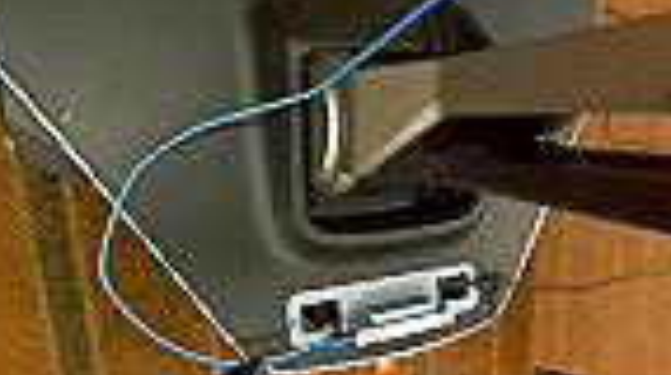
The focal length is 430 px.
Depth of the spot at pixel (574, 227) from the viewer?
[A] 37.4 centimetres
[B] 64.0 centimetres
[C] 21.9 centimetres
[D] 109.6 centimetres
D

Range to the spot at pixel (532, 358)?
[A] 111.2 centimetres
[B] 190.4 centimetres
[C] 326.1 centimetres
A

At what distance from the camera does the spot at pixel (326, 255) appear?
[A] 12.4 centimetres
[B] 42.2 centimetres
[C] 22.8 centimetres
B

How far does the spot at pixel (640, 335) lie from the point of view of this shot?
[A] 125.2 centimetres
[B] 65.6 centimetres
A

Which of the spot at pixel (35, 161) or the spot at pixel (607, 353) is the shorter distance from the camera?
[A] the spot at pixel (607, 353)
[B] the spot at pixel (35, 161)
B

